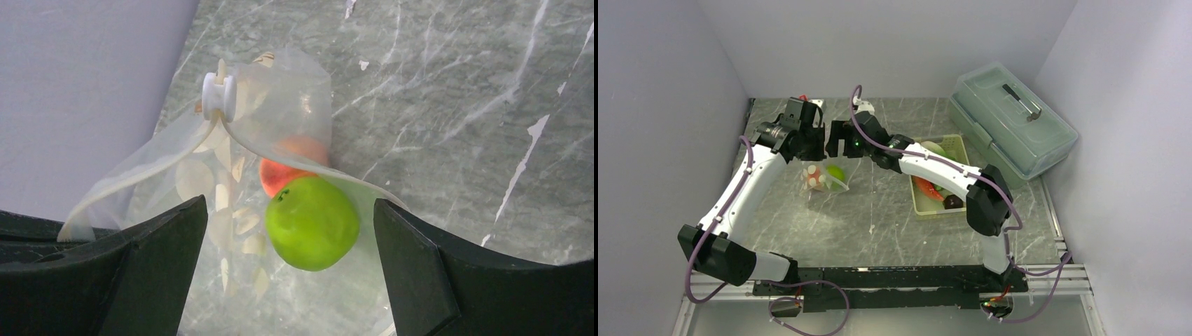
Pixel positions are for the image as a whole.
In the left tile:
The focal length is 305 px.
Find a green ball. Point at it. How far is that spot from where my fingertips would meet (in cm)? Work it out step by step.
Where the fingertips would meet: at (290, 204), depth ≈ 14.9 cm
Green ball: at (312, 223), depth ≈ 23.5 cm
Forward = object depth − fingertip depth = 23.5 − 14.9 = 8.6 cm
Right of the fingertips ≈ 1.3 cm
Down from the fingertips ≈ 2.5 cm
Distance = √(forward² + right² + down²) = √(8.6² + 1.3² + 2.5²) = 9.0 cm
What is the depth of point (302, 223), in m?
0.234
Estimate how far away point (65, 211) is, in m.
0.491
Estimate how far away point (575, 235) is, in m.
0.241
